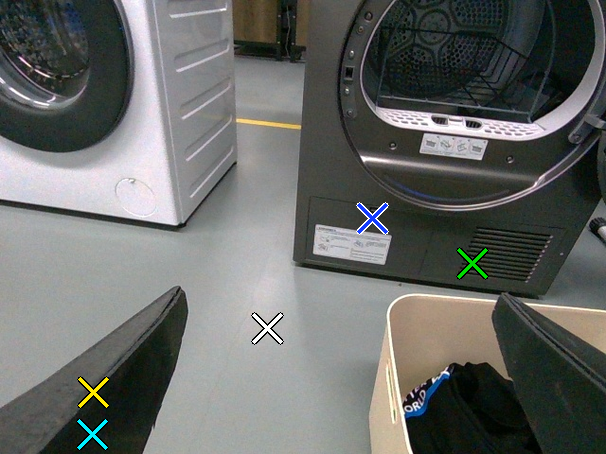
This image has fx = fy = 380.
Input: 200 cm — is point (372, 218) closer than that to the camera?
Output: Yep
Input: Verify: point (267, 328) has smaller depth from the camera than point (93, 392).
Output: Nope
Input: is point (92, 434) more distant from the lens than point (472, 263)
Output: Nope
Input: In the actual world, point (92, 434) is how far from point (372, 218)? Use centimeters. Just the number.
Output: 82.8
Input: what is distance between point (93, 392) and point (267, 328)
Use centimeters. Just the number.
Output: 75.2
